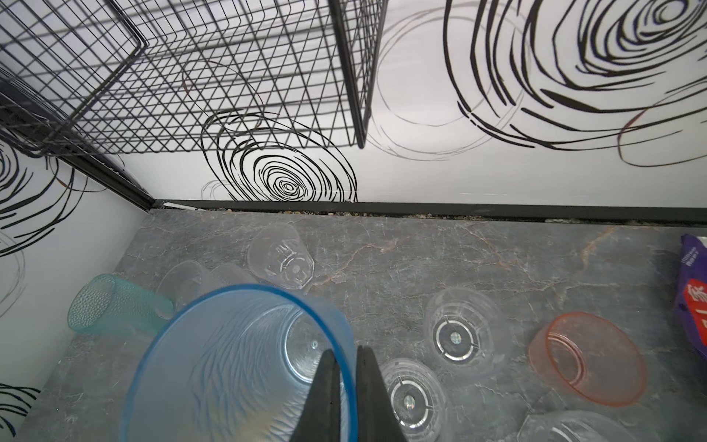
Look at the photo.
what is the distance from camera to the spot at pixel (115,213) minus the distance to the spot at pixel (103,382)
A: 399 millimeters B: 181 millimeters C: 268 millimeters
B: 181 millimeters
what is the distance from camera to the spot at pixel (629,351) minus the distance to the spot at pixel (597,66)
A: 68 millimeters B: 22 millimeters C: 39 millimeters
C: 39 millimeters
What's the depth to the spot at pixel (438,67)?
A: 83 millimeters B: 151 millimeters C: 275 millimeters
C: 275 millimeters
